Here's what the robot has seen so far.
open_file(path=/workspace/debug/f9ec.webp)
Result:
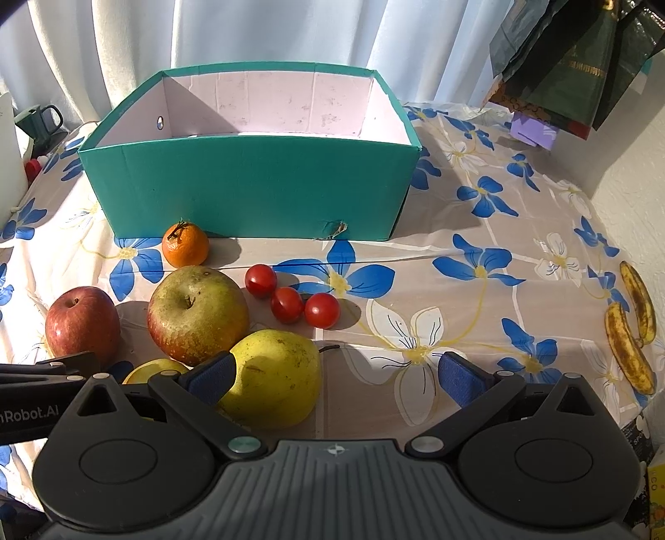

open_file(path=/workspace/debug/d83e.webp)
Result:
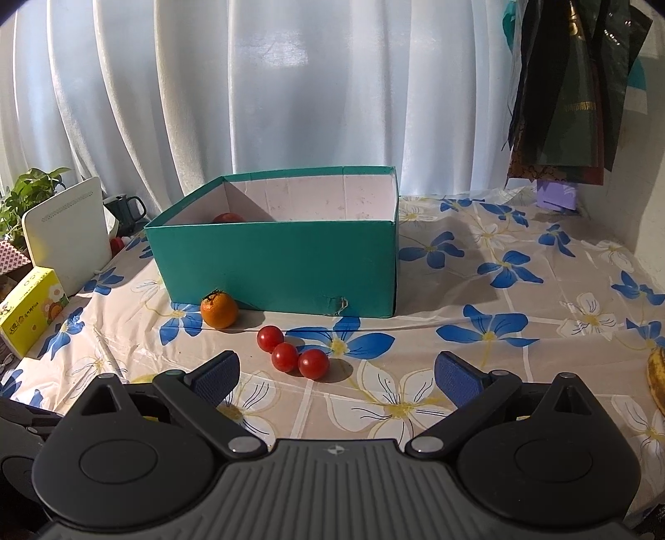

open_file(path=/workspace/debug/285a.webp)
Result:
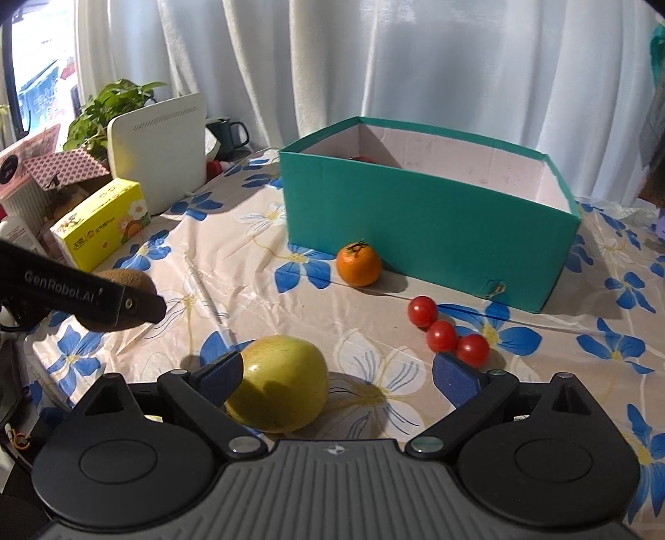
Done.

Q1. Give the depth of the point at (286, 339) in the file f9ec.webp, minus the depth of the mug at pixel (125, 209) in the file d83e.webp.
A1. -0.412 m.

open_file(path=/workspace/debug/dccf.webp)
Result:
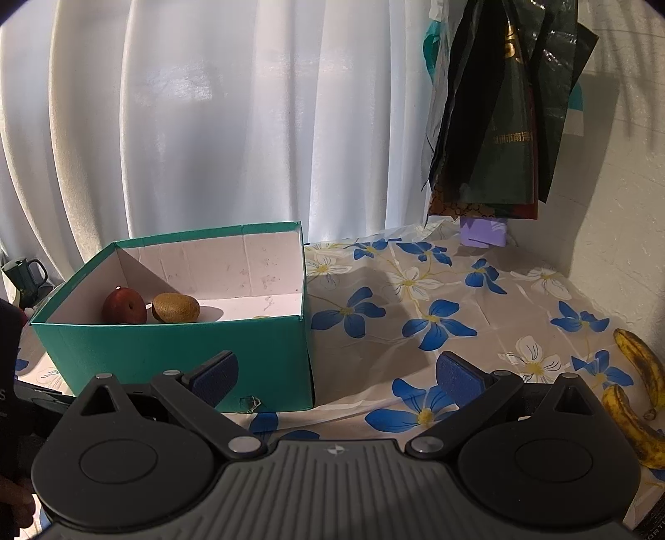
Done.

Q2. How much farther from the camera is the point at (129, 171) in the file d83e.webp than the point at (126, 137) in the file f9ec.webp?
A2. 0.343 m.

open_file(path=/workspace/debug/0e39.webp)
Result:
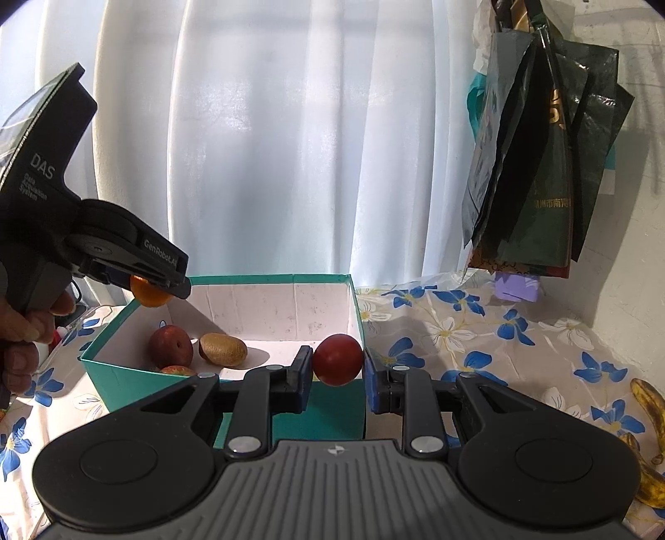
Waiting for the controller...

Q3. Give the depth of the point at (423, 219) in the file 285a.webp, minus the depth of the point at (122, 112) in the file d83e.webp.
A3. -0.206 m.

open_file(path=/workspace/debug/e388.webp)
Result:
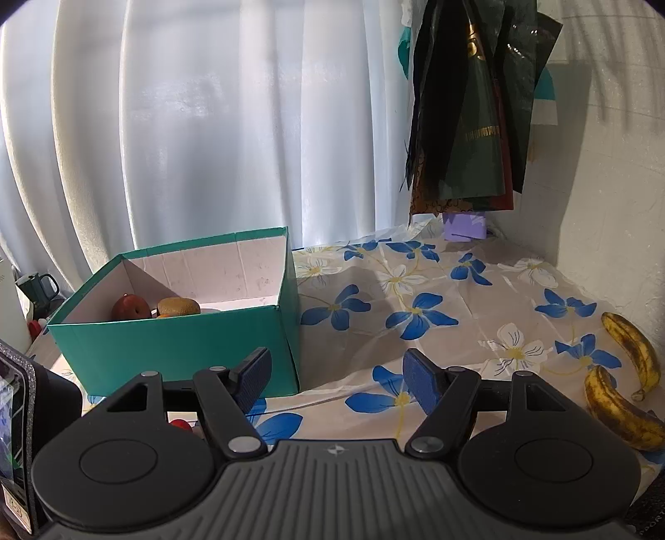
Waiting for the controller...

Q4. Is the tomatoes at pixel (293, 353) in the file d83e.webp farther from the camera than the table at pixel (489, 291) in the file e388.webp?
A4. No.

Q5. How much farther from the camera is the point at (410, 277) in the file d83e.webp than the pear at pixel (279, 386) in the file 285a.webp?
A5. 0.211 m.

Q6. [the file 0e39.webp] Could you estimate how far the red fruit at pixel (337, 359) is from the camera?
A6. 0.128 m.

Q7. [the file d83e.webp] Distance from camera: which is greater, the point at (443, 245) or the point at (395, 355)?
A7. The point at (443, 245).

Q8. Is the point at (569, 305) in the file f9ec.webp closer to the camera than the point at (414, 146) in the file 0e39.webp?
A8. Yes.

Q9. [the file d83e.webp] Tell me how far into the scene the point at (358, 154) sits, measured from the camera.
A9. 0.579 m.

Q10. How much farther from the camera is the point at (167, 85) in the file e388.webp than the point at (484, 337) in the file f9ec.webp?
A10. 0.150 m.

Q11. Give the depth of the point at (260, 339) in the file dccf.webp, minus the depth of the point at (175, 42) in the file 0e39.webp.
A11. -0.130 m.

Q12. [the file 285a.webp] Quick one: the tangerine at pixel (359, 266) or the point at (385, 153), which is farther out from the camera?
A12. The point at (385, 153).

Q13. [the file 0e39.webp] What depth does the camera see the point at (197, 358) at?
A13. 0.402 m.

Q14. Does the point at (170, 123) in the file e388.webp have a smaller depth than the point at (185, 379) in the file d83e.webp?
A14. No.

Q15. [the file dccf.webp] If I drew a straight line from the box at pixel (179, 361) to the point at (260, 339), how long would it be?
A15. 0.074 m.

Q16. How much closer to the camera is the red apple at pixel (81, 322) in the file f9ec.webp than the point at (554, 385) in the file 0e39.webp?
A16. 0.179 m.

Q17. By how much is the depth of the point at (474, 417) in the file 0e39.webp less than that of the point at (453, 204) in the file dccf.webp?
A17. 0.364 m.

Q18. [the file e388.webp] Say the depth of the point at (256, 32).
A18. 0.404 m.

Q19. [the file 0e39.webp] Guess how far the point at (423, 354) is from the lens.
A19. 0.420 m.

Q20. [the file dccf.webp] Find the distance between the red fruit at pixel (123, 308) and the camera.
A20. 0.320 m.

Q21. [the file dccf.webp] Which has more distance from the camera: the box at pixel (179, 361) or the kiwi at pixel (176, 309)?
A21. The kiwi.

